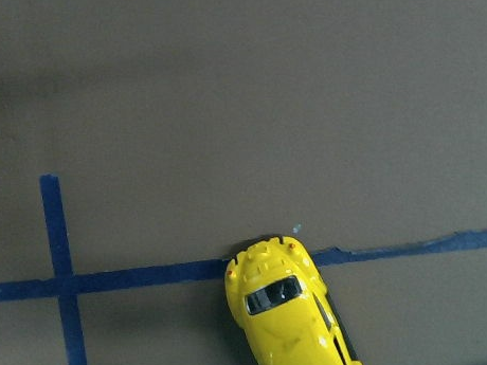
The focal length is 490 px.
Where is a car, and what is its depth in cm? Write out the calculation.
Position in the image: (278, 302)
Edge pixels: (258, 361), (340, 324)
Size in pixels = √((340 − 258)² + (361 − 324)²) = 90 px
Physical size ≈ 4.3 cm
Depth = focal length × physical size ÷ size in pixels = 490 × 4.3 ÷ 90 = 23.4 cm
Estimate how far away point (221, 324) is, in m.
0.248
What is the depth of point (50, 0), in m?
0.237
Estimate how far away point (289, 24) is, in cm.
23.8
